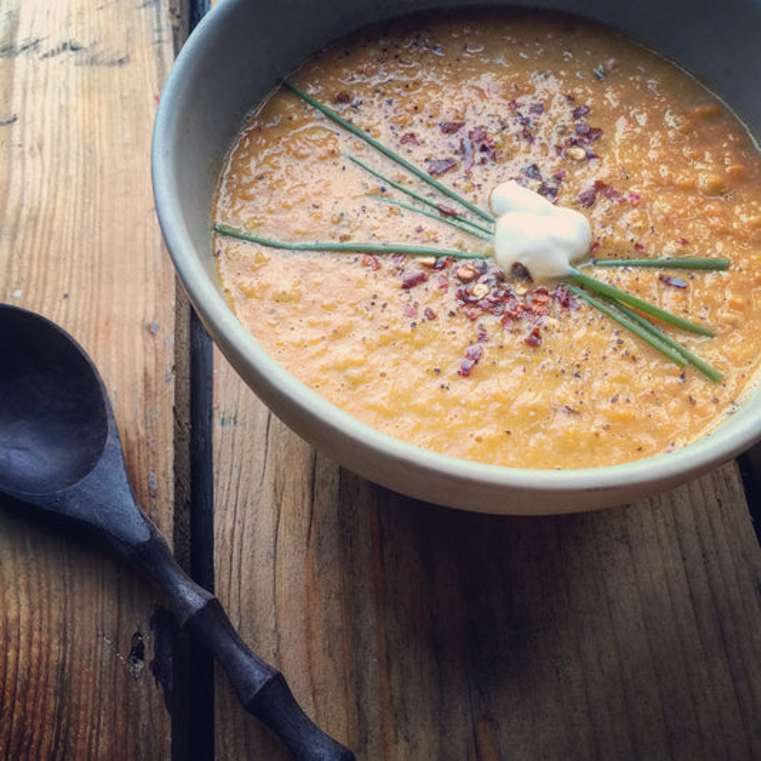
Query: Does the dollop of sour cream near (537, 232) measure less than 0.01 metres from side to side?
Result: No.
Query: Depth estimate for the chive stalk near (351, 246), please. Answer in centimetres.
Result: 33.4 centimetres.
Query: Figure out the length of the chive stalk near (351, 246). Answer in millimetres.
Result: 66 millimetres.
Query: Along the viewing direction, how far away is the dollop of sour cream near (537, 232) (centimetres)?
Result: 33.2 centimetres.
